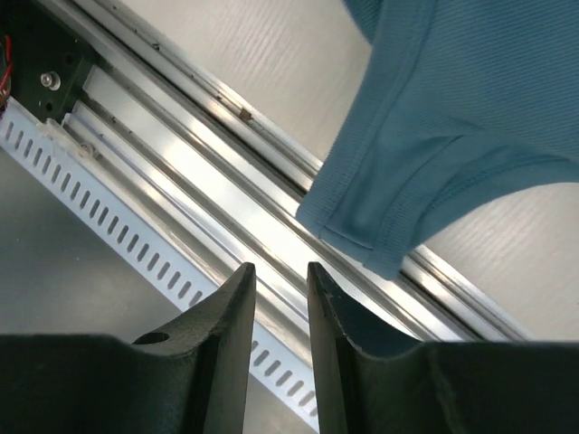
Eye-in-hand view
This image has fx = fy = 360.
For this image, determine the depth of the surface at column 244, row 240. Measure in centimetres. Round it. 25 centimetres.
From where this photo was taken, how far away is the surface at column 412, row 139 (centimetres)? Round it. 19 centimetres.
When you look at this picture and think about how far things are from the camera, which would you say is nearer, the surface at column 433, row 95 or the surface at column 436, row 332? The surface at column 433, row 95.
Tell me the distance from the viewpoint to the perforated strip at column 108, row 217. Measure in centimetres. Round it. 28 centimetres.
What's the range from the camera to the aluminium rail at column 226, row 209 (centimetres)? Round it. 25 centimetres.
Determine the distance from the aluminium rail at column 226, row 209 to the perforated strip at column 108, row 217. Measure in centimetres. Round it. 10 centimetres.
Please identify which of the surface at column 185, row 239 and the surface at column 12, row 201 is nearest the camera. The surface at column 185, row 239.
